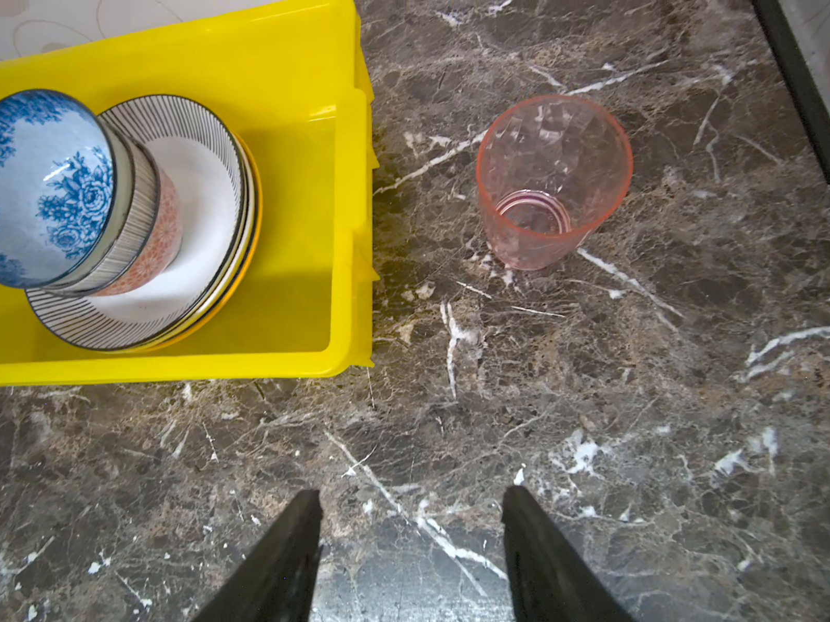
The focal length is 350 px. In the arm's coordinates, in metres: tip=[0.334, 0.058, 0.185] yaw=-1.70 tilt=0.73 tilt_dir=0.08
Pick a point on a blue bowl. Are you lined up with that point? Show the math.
Blue bowl: pixel (33, 184)
Where the gripper would land if lowered vertically: (450, 438)
Gap right in the image ≈ -0.287 m
Gap up in the image ≈ 0.169 m
Image right, in the arm's axes = (cos(yaw), sin(yaw)) = (cos(-1.70), sin(-1.70)) = (-0.129, -0.992)
Image up, in the arm's axes = (-sin(yaw), cos(yaw)) = (0.992, -0.129)
Move = gap right * image right + gap up * image up = -0.287 * (-0.129, -0.992) + 0.169 * (0.992, -0.129) = (0.205, 0.263) m
New position = tip + move = (0.334, 0.058) + (0.205, 0.263) = (0.539, 0.321) m
Distance to move = sqrt(0.205^2 + 0.263^2) = 0.333 m
Lined up (within 0.02 m)? 0.333 >= 0.02, so no
